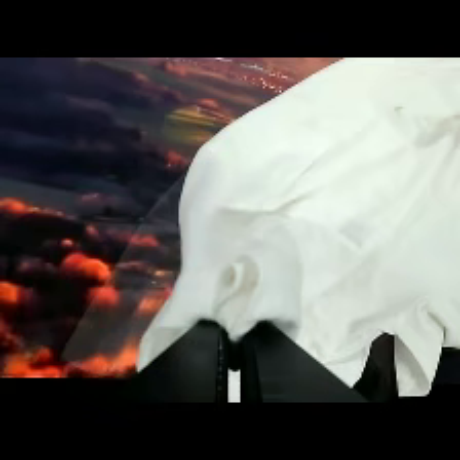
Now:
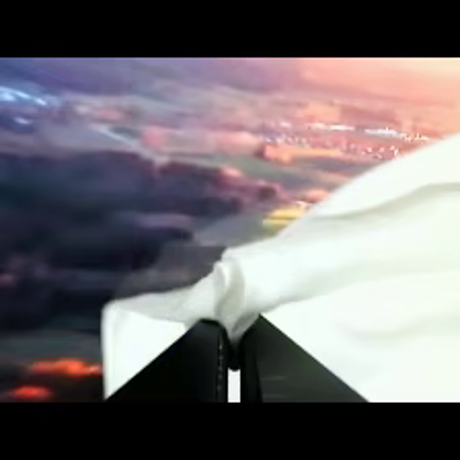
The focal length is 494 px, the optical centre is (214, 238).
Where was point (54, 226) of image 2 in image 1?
out of view
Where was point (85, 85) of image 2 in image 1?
out of view
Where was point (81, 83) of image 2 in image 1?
out of view
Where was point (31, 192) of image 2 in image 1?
out of view
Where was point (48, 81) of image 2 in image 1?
out of view
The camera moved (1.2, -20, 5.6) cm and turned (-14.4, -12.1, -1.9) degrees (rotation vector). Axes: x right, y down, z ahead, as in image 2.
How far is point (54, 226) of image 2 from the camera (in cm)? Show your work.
Match in image 1: out of view, so can't triangulate
Estimated depth ~ 29.9 cm
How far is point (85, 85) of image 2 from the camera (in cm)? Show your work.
Match in image 1: out of view, so can't triangulate
Estimated depth ~ 31.0 cm
